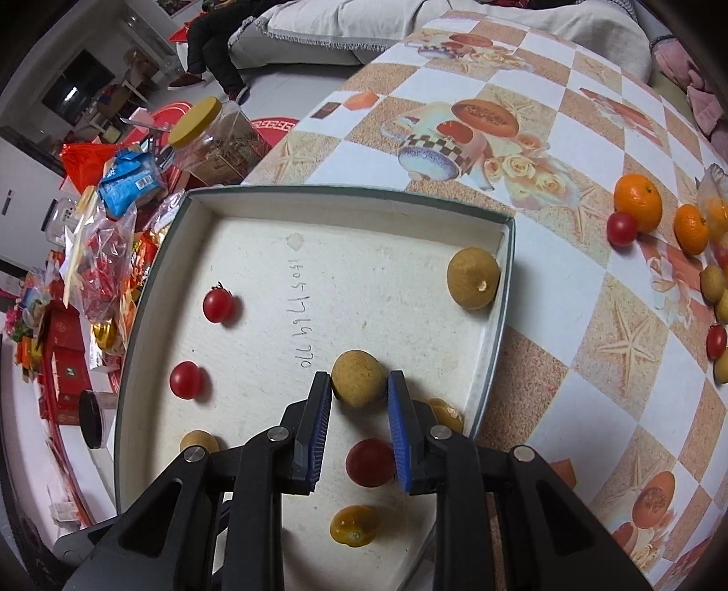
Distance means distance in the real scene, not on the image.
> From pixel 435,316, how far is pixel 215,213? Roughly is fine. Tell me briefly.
The 3D distance between pixel 435,316 and pixel 215,213 comes to 175 mm.
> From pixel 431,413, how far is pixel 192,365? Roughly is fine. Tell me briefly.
The 3D distance between pixel 431,413 and pixel 192,365 comes to 141 mm.
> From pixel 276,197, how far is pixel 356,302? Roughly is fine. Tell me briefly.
The 3D distance between pixel 276,197 and pixel 356,302 comes to 77 mm.
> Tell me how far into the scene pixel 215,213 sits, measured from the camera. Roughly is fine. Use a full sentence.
From the viewpoint of this photo, pixel 215,213 is 187 mm away.
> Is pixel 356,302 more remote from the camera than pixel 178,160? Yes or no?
No.
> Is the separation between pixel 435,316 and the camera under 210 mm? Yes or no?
Yes.
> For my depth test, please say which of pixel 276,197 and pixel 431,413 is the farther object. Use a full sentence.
Between pixel 276,197 and pixel 431,413, the more distant from the lens is pixel 276,197.
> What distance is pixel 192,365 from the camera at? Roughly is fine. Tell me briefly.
The camera is separated from pixel 192,365 by 150 mm.
